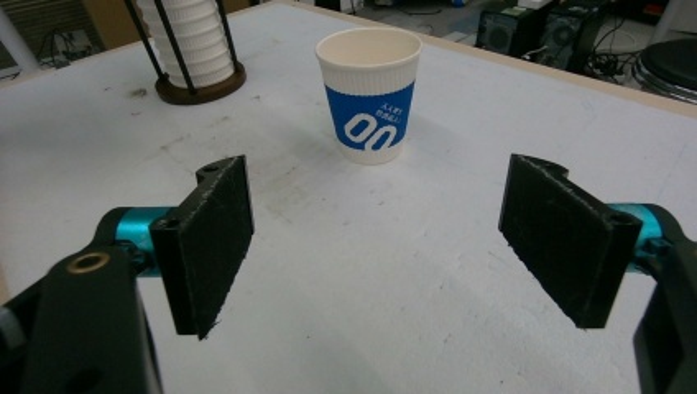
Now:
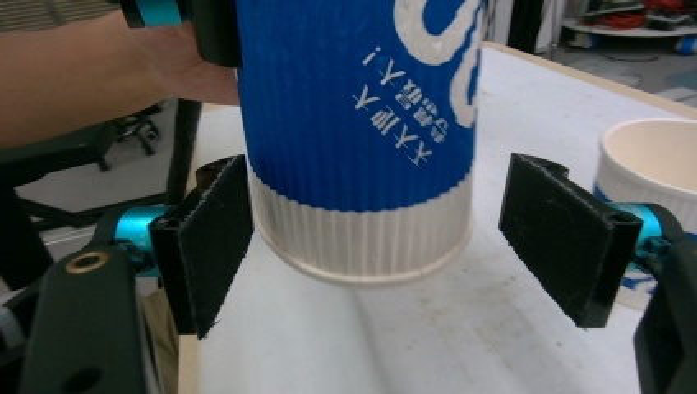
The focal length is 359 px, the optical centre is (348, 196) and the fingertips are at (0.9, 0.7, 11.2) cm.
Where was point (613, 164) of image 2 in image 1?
[324, 62]
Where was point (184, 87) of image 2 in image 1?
out of view
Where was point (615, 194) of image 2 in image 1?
[333, 83]
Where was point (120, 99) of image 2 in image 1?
out of view
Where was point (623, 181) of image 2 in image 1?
[335, 72]
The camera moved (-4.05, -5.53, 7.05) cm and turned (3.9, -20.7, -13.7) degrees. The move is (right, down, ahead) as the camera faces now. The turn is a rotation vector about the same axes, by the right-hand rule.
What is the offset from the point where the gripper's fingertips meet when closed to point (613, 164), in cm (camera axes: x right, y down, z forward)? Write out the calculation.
In image 1: (324, 62)
Lens distortion: small
With the camera's turn undone = (324, 62) rotated by (-3.9, 20.7, 13.7) degrees = (486, 96)
Disparity in x = 486 - 613 = -127 px
Pixels from centre = 486 - 348 = 138 px
Depth = (focal length * move right - pixels from centre * move ahead) / disparity = (359 * (-4.05) - 138 * 7.05) / (-127) = (-1453.95 - 972.9) / (-127) = -2426.85 / (-127) = 19.1 cm
Right of the camera ~ 14.3 cm
Down from the camera ~ -1.7 cm
From the fingertips = (right, down, depth) - fingertips = (14.3, -1.7, 19.1) - (0.9, 0.7, 11.2) = (13.4, -2.4, 7.9) cm
If I closed now, would that point be between the fingertips? no
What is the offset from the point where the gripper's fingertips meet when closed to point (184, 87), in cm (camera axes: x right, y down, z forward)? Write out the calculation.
In image 1: out of view, so can't triangulate
Depth ~ 22.3 cm
Right of the camera = (x - centre x) * depth / focal length = (184 - 348) * 22.3 / 359 = -10.2 cm
Down from the camera = (y - centre y) * depth / focal length = (87 - 196) * 22.3 / 359 = -6.8 cm
From the fingertips = (right, down, depth) - fingertips = (-10.2, -6.8, 22.3) - (0.9, 0.7, 11.2) = (-11.1, -7.5, 11.1) cm
If I closed now, would that point be between the fingertips? no
